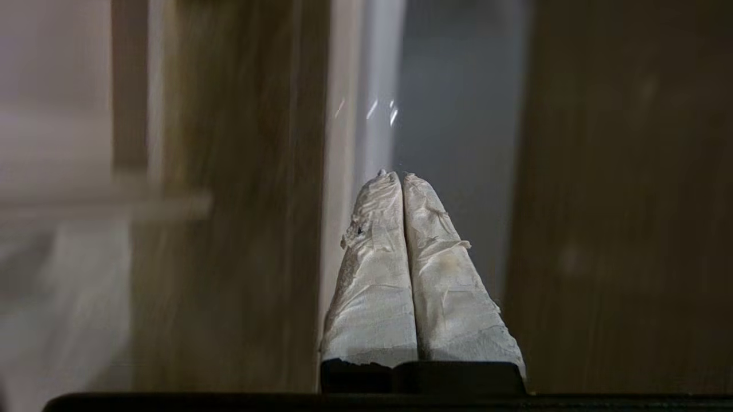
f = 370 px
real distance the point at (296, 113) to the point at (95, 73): 31.0 centimetres
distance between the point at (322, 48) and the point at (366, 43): 6.5 centimetres
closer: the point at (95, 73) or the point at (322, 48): The point at (322, 48)
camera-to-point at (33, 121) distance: 49.1 centimetres
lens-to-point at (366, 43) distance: 49.5 centimetres
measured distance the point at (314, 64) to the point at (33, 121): 38.3 centimetres
